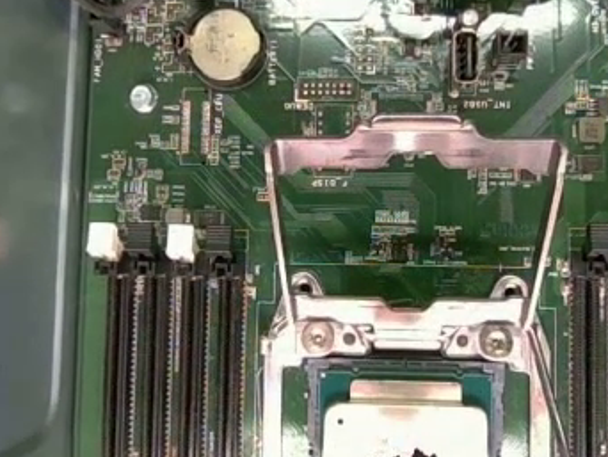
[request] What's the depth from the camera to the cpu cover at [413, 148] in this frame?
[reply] 13.8 centimetres
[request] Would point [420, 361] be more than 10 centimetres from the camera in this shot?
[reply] yes
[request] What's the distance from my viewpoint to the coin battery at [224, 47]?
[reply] 19.1 centimetres
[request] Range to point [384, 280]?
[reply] 19.1 centimetres
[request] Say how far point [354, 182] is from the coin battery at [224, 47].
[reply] 5.1 centimetres
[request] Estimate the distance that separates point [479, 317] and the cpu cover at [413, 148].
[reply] 6.3 centimetres
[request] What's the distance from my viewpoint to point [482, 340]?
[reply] 18.1 centimetres
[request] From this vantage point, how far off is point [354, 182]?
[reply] 19.2 centimetres
